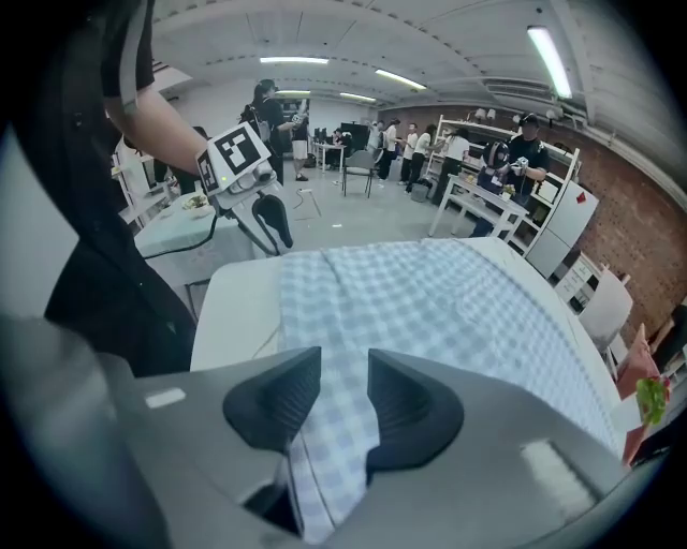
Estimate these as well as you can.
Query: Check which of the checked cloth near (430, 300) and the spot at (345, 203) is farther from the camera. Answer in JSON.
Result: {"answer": "spot at (345, 203)"}
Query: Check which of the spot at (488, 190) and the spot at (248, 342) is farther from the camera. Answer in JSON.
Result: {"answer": "spot at (488, 190)"}
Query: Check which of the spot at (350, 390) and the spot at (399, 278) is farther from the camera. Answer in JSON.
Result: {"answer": "spot at (399, 278)"}
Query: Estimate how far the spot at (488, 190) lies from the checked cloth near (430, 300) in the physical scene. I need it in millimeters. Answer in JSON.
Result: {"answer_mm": 1787}
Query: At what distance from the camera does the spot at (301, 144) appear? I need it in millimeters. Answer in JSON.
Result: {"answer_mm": 3017}
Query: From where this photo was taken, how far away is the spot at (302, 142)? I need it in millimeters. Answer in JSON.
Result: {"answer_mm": 2993}
